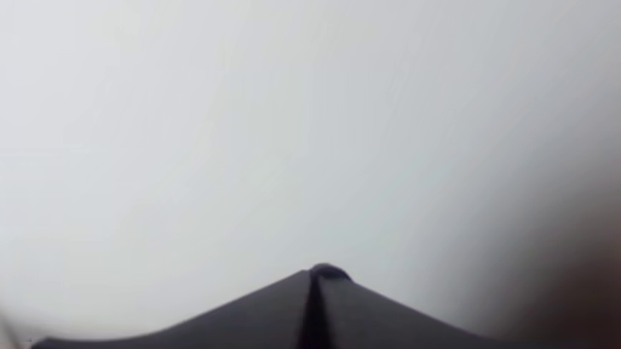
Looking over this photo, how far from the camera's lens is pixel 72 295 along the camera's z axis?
546mm

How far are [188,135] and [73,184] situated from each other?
190 mm

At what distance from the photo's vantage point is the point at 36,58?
15.56 inches

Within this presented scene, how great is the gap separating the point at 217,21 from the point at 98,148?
205 millimetres

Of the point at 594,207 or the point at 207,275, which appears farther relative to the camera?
the point at 207,275

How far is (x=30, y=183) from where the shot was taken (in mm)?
474

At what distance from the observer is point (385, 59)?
1.098 feet

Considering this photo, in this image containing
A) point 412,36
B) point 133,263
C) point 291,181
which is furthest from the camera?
point 133,263

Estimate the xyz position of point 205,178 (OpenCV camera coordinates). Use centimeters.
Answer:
(-10.7, 0.4, 41.5)

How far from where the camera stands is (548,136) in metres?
0.333

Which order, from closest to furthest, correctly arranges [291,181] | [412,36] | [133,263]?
[412,36] → [291,181] → [133,263]

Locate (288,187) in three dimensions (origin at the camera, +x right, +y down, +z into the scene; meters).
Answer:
(-0.021, 0.012, 0.401)

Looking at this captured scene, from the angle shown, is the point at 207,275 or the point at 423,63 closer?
the point at 423,63

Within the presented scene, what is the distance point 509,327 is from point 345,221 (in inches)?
9.58

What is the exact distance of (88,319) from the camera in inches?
22.04

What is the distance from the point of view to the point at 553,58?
0.997ft

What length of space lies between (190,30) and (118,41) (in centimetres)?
8.5

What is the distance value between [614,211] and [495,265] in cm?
14.4

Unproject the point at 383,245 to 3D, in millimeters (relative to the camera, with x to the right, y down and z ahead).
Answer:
(73, 71, 411)

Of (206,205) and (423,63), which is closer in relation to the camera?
(423,63)

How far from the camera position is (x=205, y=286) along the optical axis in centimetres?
47.7

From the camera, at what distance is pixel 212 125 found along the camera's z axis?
1.274ft

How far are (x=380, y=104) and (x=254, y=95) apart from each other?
0.112 meters
